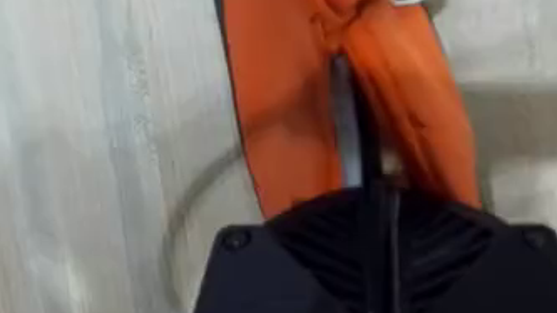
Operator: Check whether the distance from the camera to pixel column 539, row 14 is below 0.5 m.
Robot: yes
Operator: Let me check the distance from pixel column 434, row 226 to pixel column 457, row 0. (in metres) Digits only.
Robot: 0.14
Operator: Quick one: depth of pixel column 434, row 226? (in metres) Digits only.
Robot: 0.16
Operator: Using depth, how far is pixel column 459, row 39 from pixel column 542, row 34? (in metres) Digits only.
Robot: 0.04
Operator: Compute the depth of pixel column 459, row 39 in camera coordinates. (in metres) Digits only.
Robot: 0.26
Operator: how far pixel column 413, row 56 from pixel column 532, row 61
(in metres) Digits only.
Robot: 0.10
